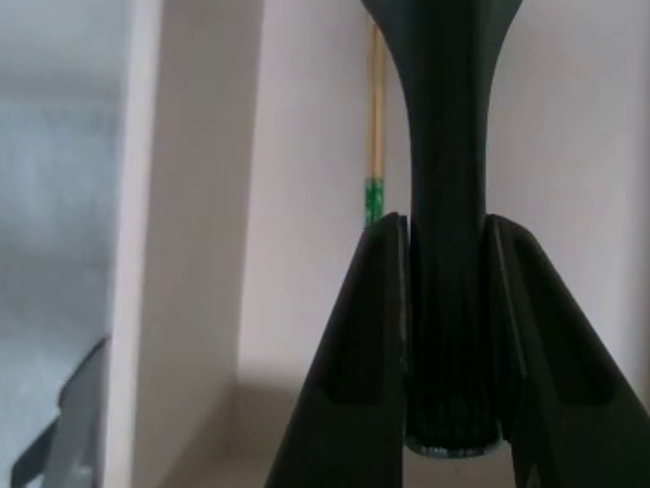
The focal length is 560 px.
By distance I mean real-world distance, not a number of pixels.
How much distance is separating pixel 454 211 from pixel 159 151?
24.3 centimetres

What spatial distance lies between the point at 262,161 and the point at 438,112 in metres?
0.325

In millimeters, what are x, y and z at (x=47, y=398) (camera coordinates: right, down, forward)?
(-428, 241, 937)

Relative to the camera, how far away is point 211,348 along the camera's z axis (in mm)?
402

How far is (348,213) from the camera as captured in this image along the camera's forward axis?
416 millimetres

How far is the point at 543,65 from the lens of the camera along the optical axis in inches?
14.74

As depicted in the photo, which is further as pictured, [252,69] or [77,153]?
[77,153]

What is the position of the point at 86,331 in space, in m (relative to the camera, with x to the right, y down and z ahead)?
(-0.356, 0.133, 0.903)

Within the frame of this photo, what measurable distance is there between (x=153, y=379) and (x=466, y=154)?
0.907ft

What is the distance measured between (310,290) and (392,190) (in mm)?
98

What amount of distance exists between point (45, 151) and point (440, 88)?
879 mm

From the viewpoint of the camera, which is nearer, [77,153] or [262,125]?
[262,125]

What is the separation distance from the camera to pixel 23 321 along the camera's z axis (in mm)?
933

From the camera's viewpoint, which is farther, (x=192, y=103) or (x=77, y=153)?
(x=77, y=153)

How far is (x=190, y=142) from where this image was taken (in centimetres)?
34.7

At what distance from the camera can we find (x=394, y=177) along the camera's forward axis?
0.401 metres

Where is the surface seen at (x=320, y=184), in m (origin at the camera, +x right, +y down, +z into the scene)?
(-0.002, -0.045, 0.421)

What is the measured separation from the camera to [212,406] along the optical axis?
410 mm

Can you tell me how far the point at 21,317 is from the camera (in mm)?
933

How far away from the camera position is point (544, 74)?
0.374 metres

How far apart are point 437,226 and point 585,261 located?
0.306m
